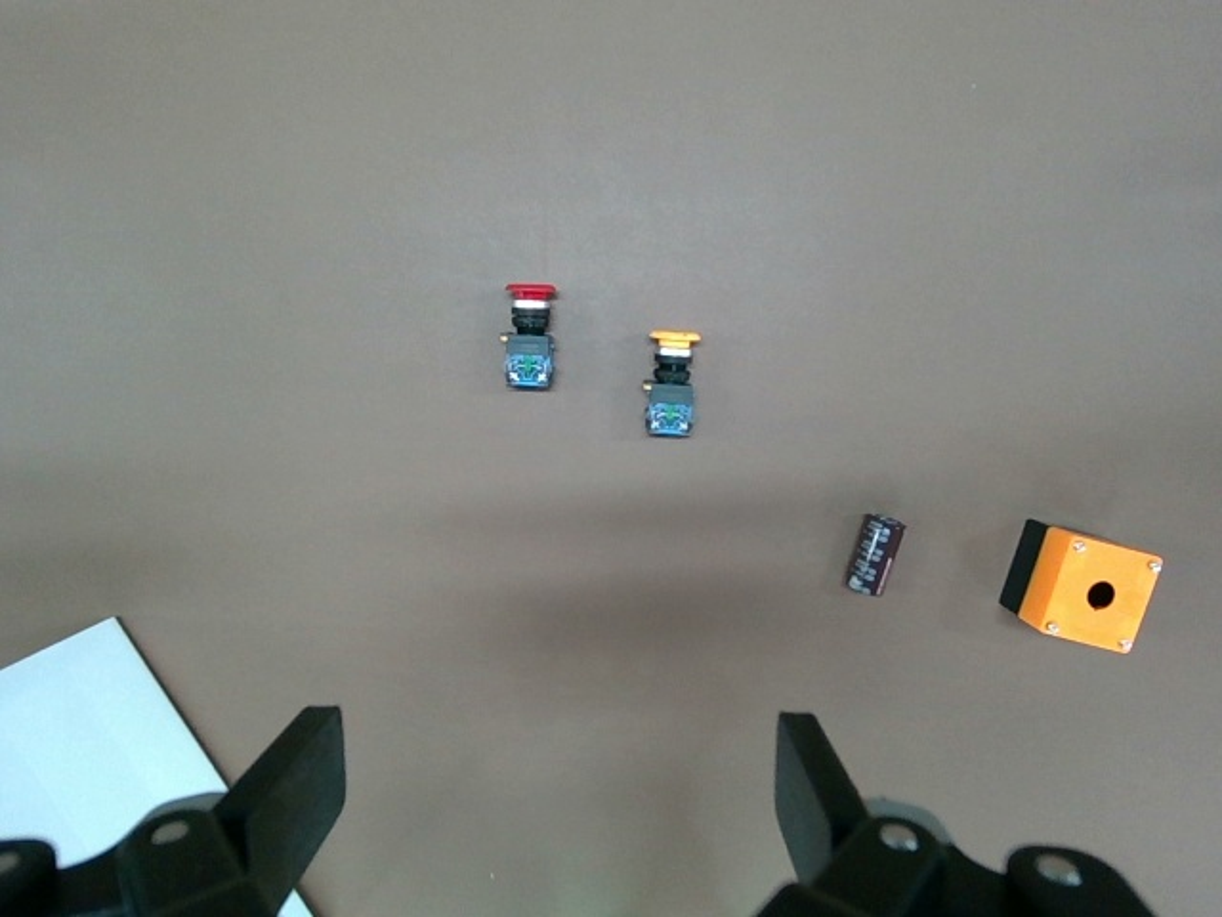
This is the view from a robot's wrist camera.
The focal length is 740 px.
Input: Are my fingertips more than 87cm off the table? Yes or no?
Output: No
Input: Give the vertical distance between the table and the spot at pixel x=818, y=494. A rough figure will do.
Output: Around 0cm
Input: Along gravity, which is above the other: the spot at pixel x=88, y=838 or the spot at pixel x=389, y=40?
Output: The spot at pixel x=88, y=838
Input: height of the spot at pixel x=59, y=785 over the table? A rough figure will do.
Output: Around 13cm
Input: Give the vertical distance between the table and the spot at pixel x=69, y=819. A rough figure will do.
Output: Around 14cm
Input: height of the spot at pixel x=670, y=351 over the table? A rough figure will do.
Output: Around 3cm
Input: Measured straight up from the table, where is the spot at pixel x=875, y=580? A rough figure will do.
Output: Around 3cm
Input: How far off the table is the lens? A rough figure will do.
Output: Around 59cm
